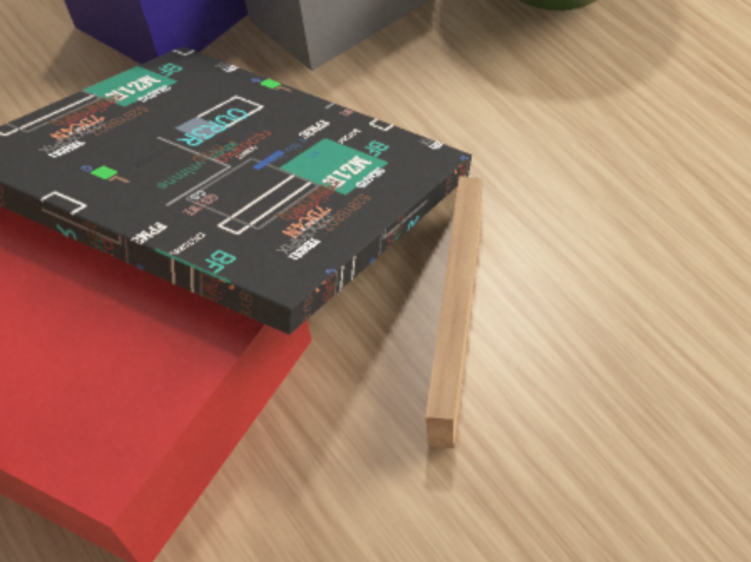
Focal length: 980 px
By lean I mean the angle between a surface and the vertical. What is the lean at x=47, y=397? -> ~90 deg
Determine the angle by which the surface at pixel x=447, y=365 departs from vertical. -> ~90 deg
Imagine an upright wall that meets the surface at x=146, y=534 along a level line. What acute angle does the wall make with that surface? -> ~0 deg
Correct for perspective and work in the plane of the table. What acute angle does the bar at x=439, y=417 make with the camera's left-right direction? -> ~81 deg
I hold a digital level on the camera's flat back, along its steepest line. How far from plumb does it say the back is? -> ~53 deg
